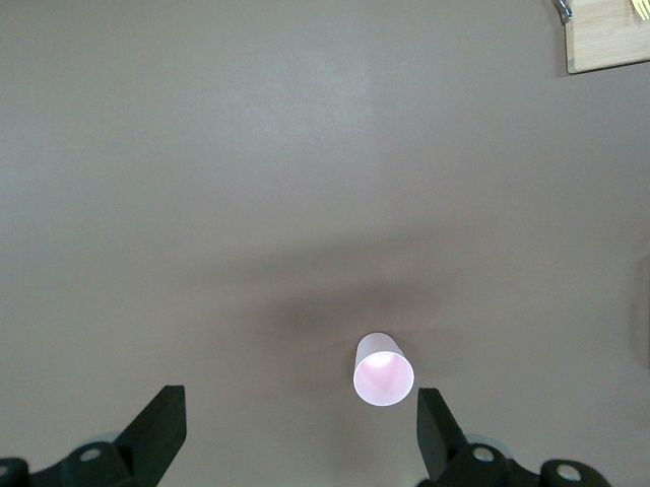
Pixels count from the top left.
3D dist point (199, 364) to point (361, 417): 10.2in
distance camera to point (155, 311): 22.2in
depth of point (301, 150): 20.4in
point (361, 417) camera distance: 23.8in
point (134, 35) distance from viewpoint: 19.2in
